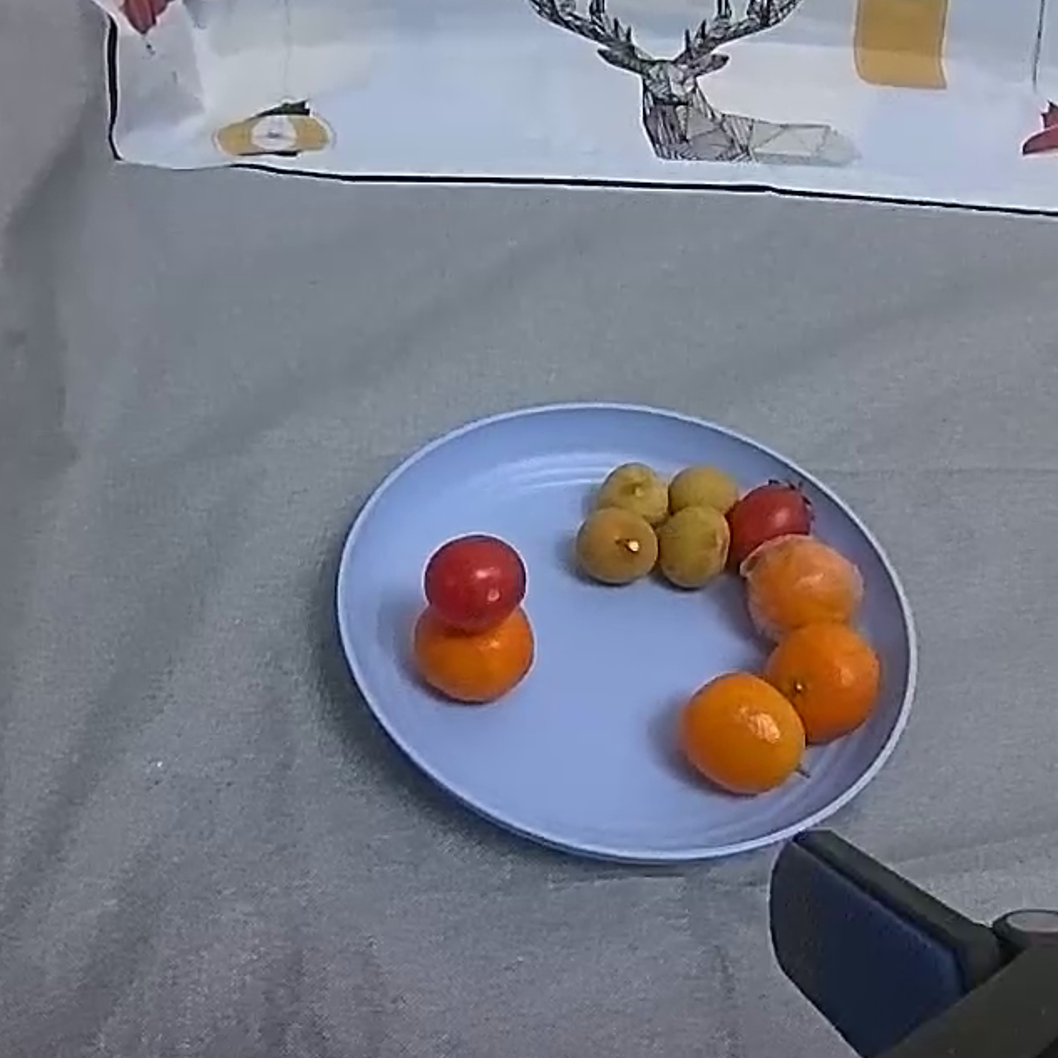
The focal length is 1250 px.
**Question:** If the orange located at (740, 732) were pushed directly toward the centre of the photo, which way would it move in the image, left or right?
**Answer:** Left

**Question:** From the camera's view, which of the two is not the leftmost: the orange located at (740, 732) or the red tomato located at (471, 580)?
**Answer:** The orange

